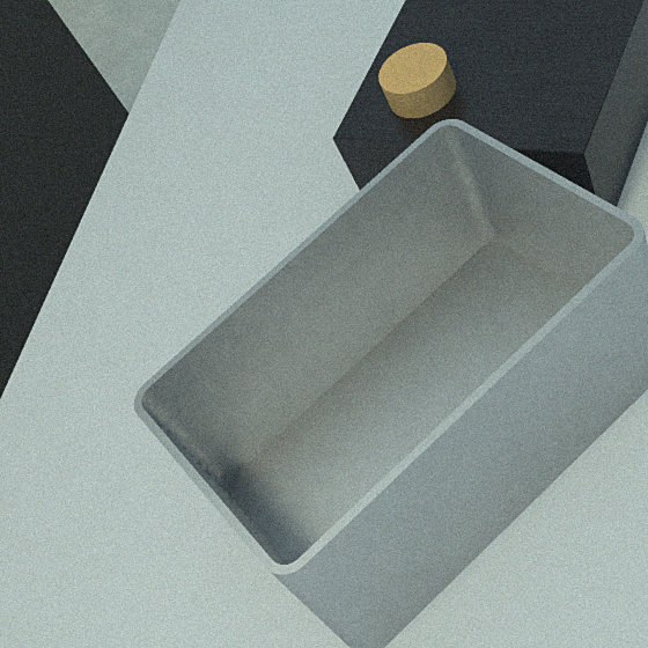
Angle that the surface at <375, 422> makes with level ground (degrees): 0
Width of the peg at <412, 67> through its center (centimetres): 3.3
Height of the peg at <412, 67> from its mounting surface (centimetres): 1.6
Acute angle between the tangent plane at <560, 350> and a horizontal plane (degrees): 90
